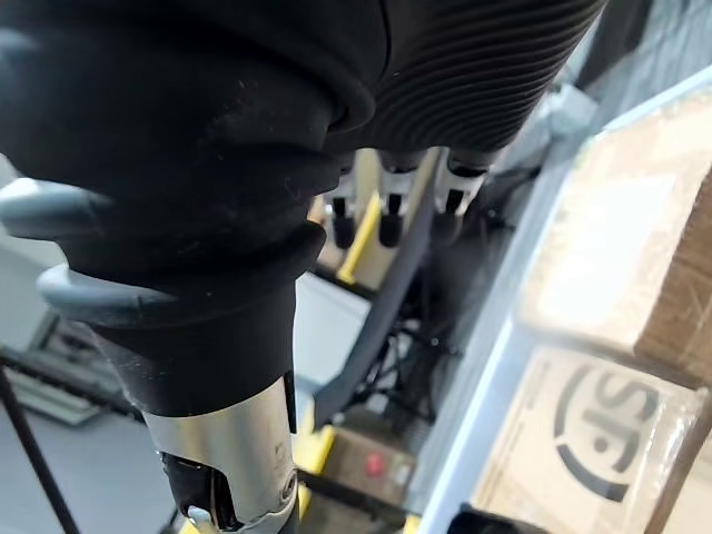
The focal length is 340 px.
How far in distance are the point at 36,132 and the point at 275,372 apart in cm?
5.8

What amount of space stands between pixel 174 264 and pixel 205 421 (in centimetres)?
3.9

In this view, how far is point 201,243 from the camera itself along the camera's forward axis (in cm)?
5.3

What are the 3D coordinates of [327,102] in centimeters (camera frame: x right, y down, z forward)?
(-0.3, -2.9, 5.4)

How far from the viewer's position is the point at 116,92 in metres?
0.039

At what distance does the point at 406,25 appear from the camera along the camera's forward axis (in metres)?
0.051

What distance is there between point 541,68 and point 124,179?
0.072 meters

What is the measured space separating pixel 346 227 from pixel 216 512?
11.0cm

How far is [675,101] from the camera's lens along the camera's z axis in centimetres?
25.2

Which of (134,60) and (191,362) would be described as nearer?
(134,60)

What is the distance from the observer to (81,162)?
0.142 ft

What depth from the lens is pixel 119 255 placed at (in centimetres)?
5.2

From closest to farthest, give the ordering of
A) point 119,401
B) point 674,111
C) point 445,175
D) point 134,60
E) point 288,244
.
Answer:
point 134,60
point 288,244
point 445,175
point 674,111
point 119,401

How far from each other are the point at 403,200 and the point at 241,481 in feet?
0.380

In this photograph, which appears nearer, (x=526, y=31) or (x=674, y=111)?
(x=526, y=31)

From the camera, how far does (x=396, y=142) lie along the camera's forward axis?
0.275 ft

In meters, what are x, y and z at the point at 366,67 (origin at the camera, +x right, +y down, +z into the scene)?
(0.003, -0.034, 0.053)

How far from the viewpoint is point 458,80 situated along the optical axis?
0.063 meters

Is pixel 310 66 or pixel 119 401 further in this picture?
pixel 119 401

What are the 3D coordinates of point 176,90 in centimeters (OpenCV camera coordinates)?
(-2.1, -2.3, 4.0)

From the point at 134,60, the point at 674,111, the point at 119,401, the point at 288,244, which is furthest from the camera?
the point at 119,401

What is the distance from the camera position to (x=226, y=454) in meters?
0.078
